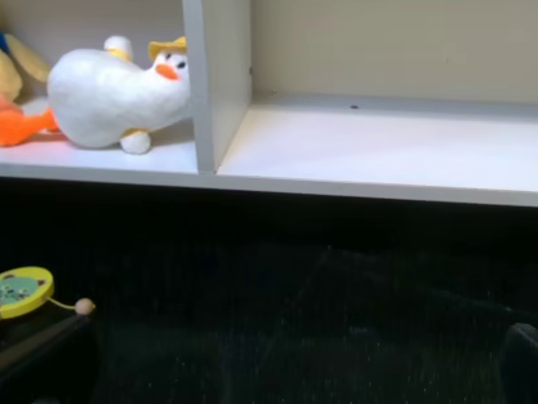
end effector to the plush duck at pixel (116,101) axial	232 mm.
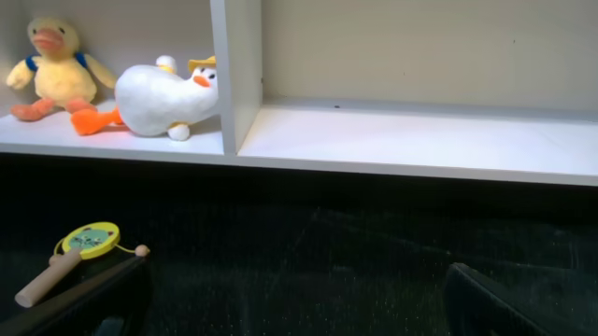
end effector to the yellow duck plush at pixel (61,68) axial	317 mm.
